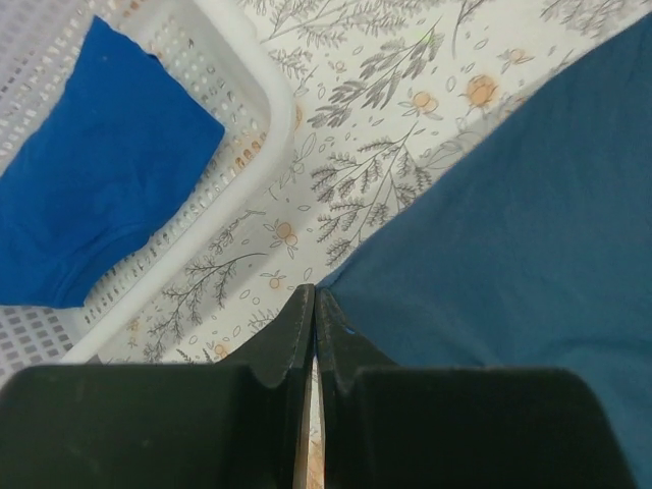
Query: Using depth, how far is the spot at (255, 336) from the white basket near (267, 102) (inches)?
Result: Approximately 5.7 in.
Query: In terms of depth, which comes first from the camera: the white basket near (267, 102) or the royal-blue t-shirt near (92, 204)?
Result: Going with the white basket.
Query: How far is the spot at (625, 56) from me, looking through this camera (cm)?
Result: Around 23.0 cm.
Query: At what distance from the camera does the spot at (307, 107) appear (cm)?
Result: Looks like 30.6 cm.
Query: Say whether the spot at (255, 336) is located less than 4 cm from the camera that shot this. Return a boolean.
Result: False
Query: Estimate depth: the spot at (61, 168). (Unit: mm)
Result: Looks like 304 mm.
